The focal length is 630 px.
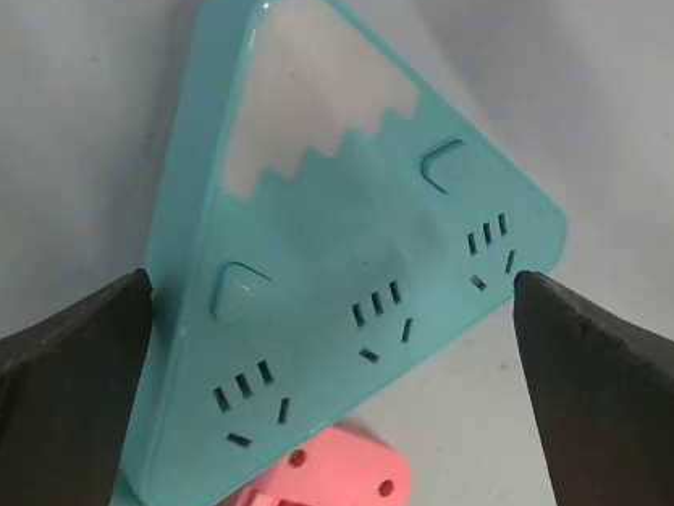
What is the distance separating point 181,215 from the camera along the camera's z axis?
0.14 meters

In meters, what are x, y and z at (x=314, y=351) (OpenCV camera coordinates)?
(-0.006, 0.026, 0.170)

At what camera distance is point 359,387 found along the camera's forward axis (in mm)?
181

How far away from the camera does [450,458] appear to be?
0.24 meters

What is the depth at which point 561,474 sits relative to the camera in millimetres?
121

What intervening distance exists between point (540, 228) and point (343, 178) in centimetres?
7.8

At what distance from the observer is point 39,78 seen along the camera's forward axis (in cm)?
15.9

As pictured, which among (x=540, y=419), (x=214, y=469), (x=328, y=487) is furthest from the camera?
(x=328, y=487)

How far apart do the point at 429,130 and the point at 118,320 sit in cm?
9.0

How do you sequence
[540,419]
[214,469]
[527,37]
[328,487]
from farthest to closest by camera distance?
[527,37], [328,487], [214,469], [540,419]

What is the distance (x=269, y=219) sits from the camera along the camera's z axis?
151 mm

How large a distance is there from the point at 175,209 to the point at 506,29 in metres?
0.14

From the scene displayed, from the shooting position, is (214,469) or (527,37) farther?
(527,37)

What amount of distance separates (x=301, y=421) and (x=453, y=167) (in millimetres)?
81

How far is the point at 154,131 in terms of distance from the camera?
17.4 centimetres

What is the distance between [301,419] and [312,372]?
0.045 feet

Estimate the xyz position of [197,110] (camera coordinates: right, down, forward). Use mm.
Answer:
(-31, -32, 140)

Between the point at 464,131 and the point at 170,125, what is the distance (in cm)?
8.2

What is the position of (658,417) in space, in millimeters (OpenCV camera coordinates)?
(42, 22, 84)

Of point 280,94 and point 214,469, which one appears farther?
point 214,469

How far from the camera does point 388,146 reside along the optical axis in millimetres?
159

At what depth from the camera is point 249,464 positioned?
16.9 cm

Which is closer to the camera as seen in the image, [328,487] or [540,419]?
[540,419]
